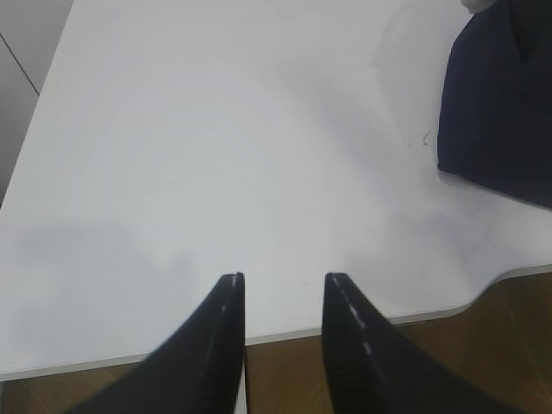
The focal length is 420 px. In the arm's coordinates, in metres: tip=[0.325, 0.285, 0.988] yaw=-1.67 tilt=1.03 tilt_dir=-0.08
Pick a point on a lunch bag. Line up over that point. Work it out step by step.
Lunch bag: at (500, 112)
Where the gripper would land: below the image
Gap right in the image ≈ 0.181 m
Gap up in the image ≈ 0.232 m
Image right, in the arm's axes = (cos(yaw), sin(yaw)) = (cos(-1.67), sin(-1.67)) = (-0.099, -0.995)
Image up, in the arm's axes = (-sin(yaw), cos(yaw)) = (0.995, -0.099)
Move = gap right * image right + gap up * image up = 0.181 * (-0.099, -0.995) + 0.232 * (0.995, -0.099) = (0.213, -0.203) m
New position = tip + move = (0.325, 0.285) + (0.213, -0.203) = (0.538, 0.082) m
Length of the move = sqrt(0.213^2 + (-0.203)^2) = 0.294 m
Lined up before the move (within 0.02 m)? 0.294 >= 0.02, so no
